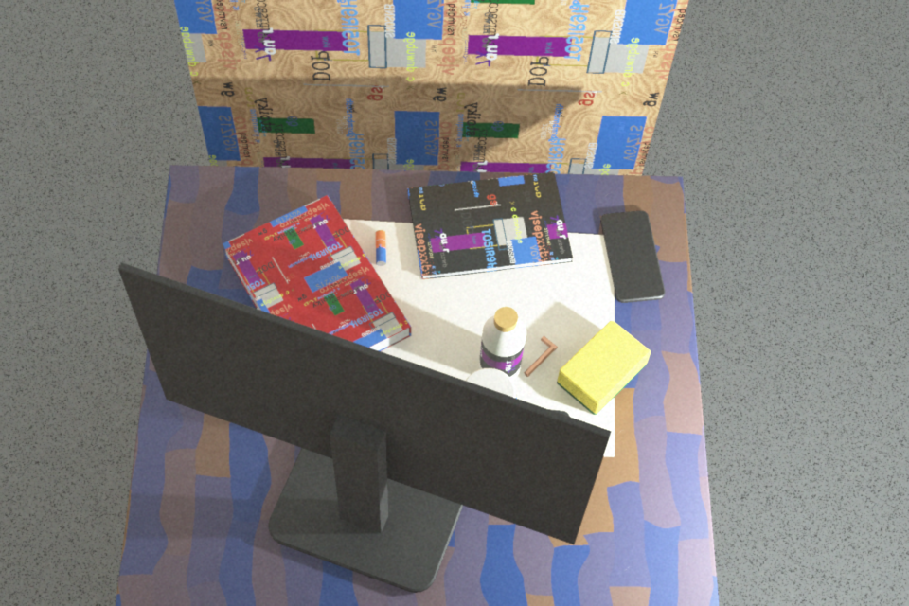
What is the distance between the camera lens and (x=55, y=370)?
2.620 metres

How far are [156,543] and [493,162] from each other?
987 millimetres

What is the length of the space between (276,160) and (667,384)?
897 mm

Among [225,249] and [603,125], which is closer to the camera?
[225,249]

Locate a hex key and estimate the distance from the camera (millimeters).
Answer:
(542, 357), 1855 millimeters

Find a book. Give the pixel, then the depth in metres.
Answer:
(317, 276), 1.878 metres

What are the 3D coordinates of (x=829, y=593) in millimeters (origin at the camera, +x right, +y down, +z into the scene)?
(664, 513, 2461)

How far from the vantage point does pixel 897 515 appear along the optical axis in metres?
2.534

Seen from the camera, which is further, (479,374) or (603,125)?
(603,125)

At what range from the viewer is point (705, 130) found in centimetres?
292.8

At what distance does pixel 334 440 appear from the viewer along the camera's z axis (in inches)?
59.43

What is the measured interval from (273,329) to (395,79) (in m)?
0.924

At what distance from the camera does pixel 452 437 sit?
1457 mm

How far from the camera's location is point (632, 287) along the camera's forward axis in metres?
1.911

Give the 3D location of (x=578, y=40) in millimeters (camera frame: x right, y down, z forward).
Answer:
(189, -402, 2130)

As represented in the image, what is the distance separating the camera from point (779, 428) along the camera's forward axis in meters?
2.609

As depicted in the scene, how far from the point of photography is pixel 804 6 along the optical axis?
3.096 metres

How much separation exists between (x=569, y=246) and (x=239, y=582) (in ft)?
2.098

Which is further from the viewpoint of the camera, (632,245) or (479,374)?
(632,245)
